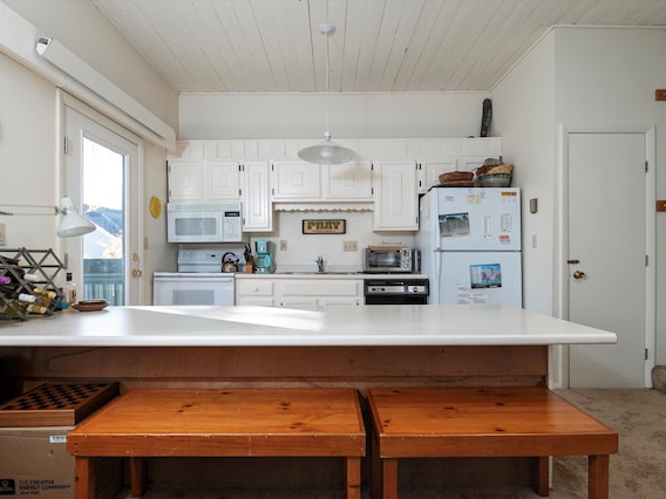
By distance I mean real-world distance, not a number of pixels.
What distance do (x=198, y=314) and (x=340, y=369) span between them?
614 mm

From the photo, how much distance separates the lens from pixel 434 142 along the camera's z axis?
148 inches

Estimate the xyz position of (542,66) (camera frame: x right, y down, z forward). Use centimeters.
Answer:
(171, -150, 300)

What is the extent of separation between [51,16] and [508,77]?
3685 mm

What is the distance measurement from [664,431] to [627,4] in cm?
280

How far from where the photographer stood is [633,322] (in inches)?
111

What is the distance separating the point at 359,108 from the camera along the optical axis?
3994 mm

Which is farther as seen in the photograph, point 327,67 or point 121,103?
point 327,67

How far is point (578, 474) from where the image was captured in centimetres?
169

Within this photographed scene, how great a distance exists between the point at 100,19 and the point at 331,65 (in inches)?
72.8

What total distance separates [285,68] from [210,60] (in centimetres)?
68

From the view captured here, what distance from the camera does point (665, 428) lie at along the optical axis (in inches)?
86.4

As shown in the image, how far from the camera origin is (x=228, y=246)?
3958 mm

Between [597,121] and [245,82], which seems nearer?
[597,121]

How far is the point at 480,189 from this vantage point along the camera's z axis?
321 cm

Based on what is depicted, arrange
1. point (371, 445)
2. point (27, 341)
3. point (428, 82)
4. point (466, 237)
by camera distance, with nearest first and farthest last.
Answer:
point (27, 341), point (371, 445), point (466, 237), point (428, 82)

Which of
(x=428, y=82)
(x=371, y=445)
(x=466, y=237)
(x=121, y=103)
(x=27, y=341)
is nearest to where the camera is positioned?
(x=27, y=341)

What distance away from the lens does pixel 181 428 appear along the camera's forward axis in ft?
3.46

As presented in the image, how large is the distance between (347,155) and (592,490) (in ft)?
7.83

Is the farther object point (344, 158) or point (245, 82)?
point (245, 82)

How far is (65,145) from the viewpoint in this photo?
220 centimetres

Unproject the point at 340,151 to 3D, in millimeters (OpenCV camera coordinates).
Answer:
(57, -760, 2815)

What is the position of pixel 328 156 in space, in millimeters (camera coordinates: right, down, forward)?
(-35, -733, 2848)
